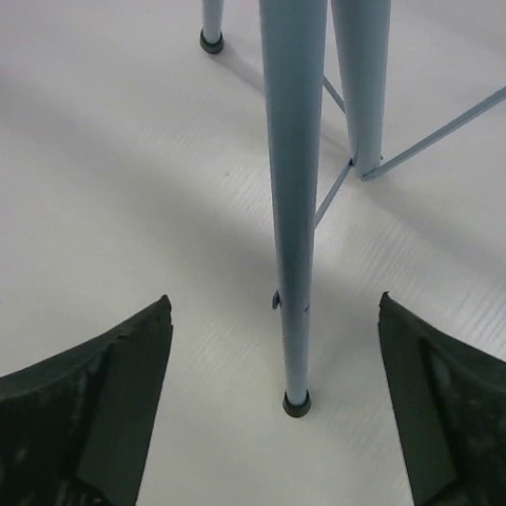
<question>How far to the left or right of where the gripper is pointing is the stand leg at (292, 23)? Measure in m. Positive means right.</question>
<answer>+0.006</answer>
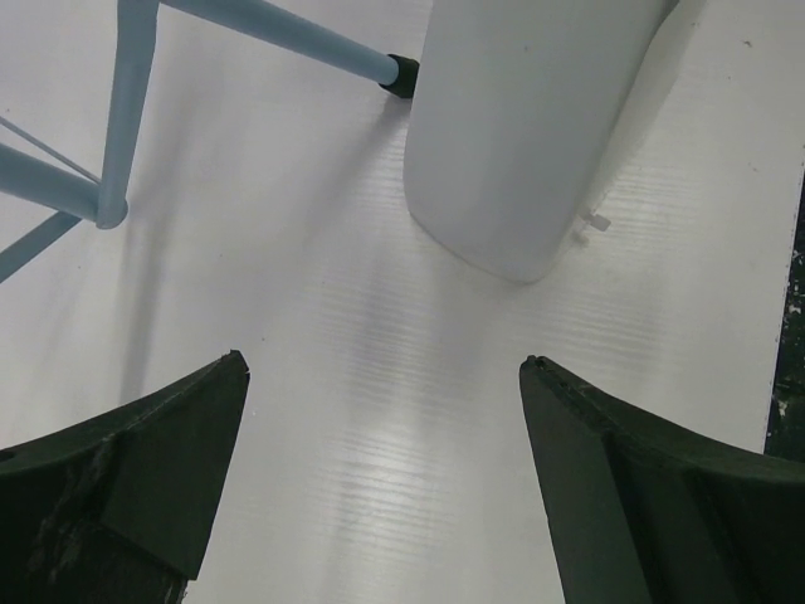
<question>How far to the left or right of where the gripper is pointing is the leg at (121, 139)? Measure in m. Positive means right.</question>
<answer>-0.107</answer>
